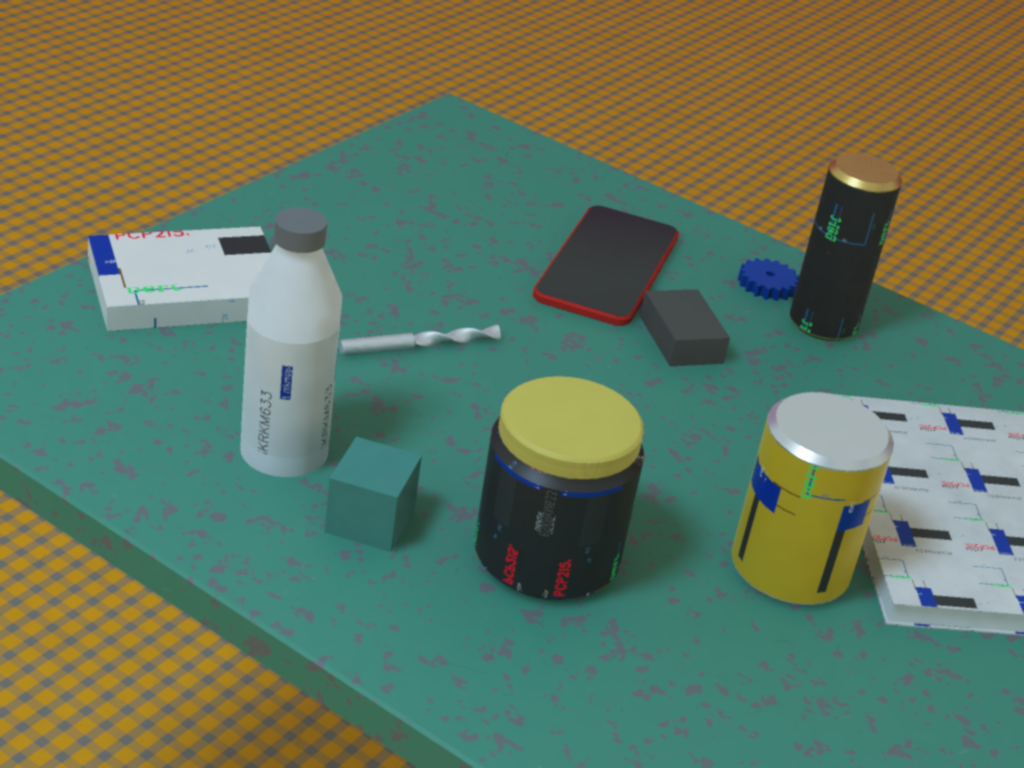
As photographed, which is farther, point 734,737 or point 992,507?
point 992,507

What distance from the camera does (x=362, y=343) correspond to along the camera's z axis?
45.84 inches

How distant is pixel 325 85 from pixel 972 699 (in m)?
2.17

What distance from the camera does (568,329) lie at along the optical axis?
1.23 m

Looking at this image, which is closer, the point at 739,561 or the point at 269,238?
the point at 739,561

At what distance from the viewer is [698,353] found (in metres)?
1.21

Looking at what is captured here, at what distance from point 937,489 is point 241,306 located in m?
0.49

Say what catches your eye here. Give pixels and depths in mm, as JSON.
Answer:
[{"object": "can", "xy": [811, 497], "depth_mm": 965}, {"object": "block", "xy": [372, 494], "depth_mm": 985}]

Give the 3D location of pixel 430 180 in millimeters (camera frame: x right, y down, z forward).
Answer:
(-67, -167, 1392)

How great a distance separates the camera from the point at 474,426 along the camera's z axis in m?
1.12

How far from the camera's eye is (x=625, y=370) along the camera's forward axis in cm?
119.9

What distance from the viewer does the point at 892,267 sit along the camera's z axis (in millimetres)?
2675

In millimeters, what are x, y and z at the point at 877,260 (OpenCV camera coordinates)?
(267, -90, 1238)

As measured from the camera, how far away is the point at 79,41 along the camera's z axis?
295.0 centimetres

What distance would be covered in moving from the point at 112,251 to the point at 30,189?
1.40m

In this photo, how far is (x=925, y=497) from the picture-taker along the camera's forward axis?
43.05 inches

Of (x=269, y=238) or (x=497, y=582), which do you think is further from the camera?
(x=269, y=238)

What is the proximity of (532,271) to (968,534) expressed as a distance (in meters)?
0.40
